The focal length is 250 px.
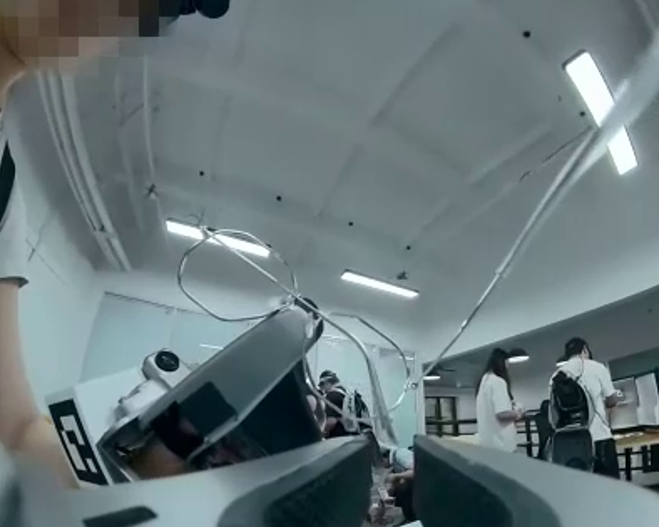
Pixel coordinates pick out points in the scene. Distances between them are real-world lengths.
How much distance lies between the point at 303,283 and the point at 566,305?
406.4cm

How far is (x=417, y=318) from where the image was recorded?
4.805 meters

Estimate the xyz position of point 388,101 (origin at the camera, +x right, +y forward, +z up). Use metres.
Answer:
(0.485, 2.240, 1.562)

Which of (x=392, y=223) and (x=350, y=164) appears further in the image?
(x=392, y=223)

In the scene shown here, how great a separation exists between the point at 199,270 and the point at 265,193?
1.813 m

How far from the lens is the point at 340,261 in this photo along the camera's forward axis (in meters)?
4.452

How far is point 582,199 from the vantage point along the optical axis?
2.257 m

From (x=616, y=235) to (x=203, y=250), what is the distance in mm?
5945

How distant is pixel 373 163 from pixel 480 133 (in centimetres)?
119.2

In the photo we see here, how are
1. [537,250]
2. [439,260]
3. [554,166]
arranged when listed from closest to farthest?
1. [554,166]
2. [537,250]
3. [439,260]

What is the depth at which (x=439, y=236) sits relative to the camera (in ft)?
11.771

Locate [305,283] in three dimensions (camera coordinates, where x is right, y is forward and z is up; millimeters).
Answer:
(-434, 4564, -348)

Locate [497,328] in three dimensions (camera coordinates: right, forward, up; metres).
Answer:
(2.432, 3.051, -0.893)

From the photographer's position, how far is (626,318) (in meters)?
2.493

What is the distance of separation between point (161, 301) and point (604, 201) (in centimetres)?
641.2

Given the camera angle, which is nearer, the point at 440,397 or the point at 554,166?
the point at 554,166

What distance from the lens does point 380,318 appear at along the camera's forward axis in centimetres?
462.8

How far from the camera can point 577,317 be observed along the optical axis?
2.035m

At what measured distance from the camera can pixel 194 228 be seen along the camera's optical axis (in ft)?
9.476

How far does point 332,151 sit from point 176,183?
2140 millimetres

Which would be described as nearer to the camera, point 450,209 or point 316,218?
point 450,209

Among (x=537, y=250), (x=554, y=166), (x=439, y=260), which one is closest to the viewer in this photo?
(x=554, y=166)

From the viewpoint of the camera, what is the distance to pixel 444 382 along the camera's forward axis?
4498mm
